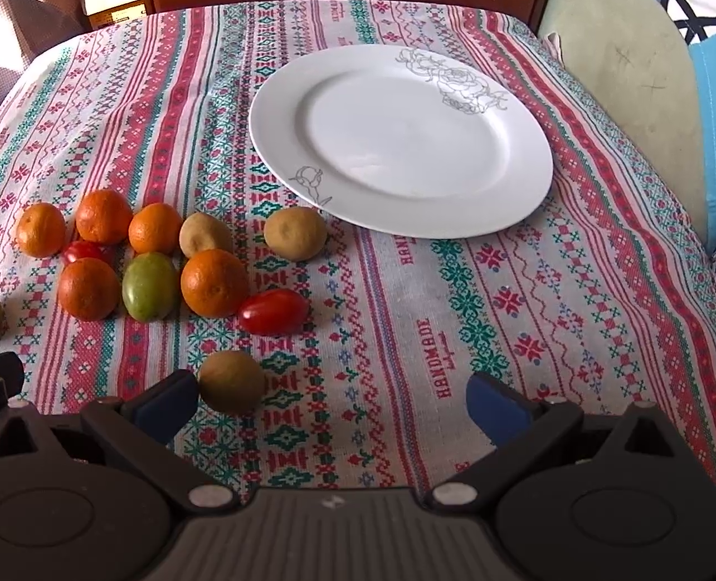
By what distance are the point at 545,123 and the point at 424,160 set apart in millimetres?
128

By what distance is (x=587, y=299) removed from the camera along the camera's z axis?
21.0cm

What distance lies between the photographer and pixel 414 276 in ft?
0.684

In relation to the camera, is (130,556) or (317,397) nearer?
(130,556)

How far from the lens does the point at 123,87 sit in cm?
28.3

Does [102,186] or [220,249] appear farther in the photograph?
[102,186]

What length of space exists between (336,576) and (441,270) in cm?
18.2

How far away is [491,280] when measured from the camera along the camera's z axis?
0.703 ft

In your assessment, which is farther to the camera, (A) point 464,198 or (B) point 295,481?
(A) point 464,198

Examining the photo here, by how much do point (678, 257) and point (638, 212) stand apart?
47 millimetres

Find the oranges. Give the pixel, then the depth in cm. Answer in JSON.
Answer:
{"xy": [88, 288], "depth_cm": 16.6}

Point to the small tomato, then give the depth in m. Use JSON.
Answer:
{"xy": [84, 251], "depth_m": 0.186}

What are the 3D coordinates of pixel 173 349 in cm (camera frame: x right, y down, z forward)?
(-8.6, 2.8, 18.0)

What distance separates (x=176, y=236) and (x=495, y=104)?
247mm

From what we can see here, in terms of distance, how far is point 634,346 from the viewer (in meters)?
0.194

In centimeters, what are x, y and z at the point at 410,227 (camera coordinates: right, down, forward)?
(2.7, -3.2, 21.1)

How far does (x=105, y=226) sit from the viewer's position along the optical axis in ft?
0.617

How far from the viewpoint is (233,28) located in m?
0.334

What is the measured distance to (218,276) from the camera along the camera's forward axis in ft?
0.564

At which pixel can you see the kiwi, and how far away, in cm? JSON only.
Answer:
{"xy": [232, 381], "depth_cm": 15.3}
